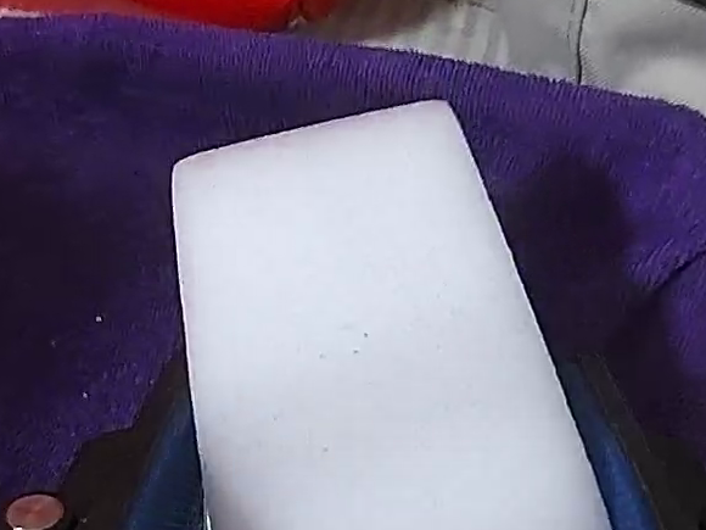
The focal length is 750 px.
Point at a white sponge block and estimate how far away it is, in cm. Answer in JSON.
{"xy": [397, 473], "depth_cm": 8.8}
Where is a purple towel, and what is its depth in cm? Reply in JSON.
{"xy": [5, 313], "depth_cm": 17.5}
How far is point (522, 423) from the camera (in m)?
0.090
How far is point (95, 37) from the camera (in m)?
0.180
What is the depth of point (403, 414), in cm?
9.2
